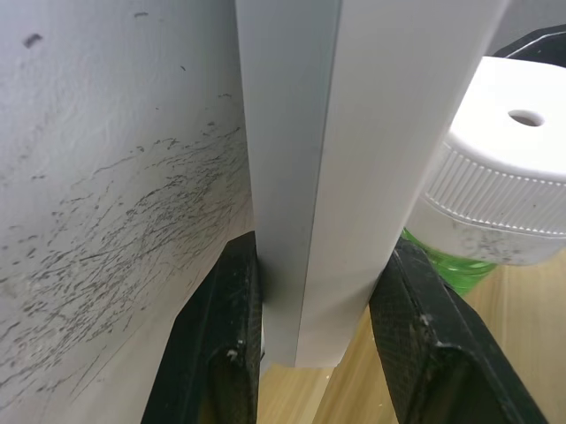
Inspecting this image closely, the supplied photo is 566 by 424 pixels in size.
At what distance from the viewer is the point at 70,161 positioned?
0.078 meters

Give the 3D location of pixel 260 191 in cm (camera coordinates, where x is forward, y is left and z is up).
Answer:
(6.1, 0.4, 0.4)

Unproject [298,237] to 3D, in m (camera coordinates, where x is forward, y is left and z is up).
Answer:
(0.065, -0.003, -0.005)

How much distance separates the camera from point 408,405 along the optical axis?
6.7cm

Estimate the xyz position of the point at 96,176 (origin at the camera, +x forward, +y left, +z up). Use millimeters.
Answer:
(85, 45, 9)

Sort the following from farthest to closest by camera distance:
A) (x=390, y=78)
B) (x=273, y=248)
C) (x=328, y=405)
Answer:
(x=328, y=405)
(x=273, y=248)
(x=390, y=78)

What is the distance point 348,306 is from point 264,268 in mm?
22

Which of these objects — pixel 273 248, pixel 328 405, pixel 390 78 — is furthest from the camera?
pixel 328 405

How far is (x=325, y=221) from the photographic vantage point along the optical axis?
0.061 m

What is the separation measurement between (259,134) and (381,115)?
1.8cm

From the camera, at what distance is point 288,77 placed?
0.048 m

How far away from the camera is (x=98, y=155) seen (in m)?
0.083

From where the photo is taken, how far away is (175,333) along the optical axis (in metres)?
0.064

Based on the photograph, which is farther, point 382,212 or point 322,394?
point 322,394

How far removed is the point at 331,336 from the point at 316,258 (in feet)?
0.118

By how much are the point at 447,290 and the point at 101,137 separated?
0.082m

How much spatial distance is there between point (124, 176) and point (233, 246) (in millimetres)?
38

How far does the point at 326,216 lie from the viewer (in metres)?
0.061

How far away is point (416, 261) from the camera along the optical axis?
2.81 inches

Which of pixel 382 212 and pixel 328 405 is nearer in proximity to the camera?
pixel 382 212

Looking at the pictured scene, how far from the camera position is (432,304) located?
6.2 centimetres

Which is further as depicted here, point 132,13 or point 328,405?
point 328,405
